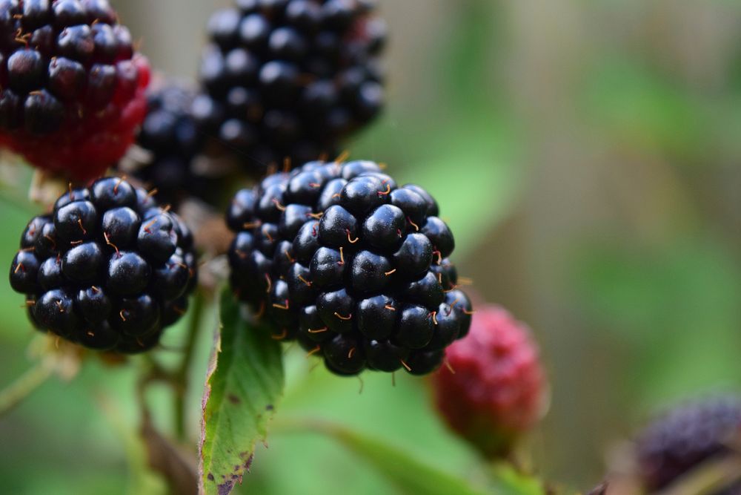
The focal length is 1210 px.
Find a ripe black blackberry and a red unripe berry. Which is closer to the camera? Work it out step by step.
Ripe black blackberry: at (349, 266), depth ≈ 9.8 cm
Red unripe berry: at (492, 382), depth ≈ 13.4 cm
Depths: 9.8 < 13.4
Closer: ripe black blackberry
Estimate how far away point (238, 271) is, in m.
0.11
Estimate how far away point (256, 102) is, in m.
0.12
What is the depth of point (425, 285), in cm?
9.8
